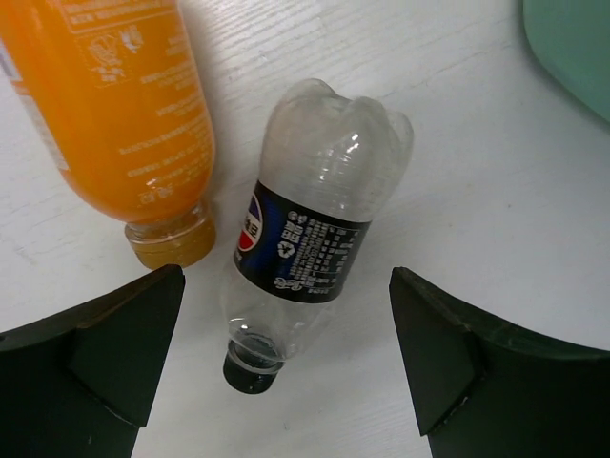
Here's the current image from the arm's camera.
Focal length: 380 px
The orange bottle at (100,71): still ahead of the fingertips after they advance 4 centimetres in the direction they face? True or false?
false
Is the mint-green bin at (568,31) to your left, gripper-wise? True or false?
false
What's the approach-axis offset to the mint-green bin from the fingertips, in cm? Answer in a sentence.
Along the gripper's pointing direction, the mint-green bin lies ahead of the fingertips by 11 centimetres.
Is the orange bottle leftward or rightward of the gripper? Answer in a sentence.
Horizontally, the orange bottle is offset from the gripper to the left.
